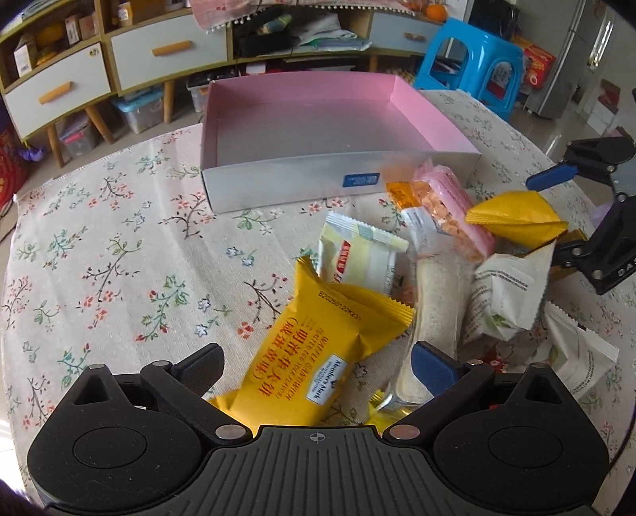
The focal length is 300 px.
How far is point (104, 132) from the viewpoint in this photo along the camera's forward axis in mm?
739

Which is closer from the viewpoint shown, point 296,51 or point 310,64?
point 296,51

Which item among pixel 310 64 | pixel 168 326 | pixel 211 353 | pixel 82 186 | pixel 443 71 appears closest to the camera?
pixel 211 353

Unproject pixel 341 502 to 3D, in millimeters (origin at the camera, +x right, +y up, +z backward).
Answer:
(4, -37, -37)

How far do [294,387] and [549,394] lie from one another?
0.345ft

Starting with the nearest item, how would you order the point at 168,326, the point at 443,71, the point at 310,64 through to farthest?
the point at 168,326, the point at 310,64, the point at 443,71

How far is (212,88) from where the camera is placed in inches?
11.21

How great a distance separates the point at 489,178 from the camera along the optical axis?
30.2cm

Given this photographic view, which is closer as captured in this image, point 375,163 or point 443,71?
point 375,163

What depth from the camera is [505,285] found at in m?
0.154

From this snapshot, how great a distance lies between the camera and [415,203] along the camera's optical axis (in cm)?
23.3

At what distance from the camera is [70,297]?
0.177m

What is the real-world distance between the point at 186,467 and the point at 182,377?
55 millimetres

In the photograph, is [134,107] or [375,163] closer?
[375,163]

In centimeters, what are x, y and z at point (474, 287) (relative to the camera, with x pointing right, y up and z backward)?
(10.4, -0.8, -18.1)

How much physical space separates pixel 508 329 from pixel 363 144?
0.772 ft

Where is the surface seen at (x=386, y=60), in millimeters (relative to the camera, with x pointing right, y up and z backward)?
(315, 990, -1091)

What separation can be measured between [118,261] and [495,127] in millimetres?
562

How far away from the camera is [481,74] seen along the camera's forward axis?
2.555 ft

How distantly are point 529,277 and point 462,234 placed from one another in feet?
0.214

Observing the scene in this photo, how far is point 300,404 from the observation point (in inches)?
4.99

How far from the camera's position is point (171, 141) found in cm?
28.3

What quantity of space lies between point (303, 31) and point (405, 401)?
115.3 centimetres
